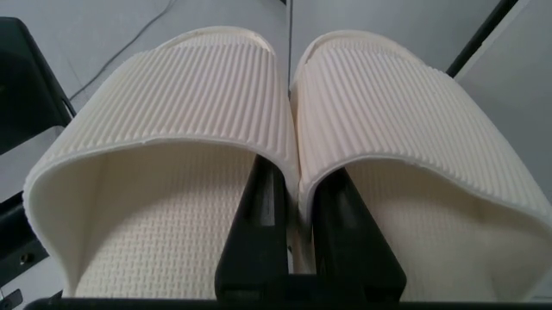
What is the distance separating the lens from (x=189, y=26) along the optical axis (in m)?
0.982

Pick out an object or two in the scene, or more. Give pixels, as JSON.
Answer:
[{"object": "white slippers", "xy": [379, 120]}]
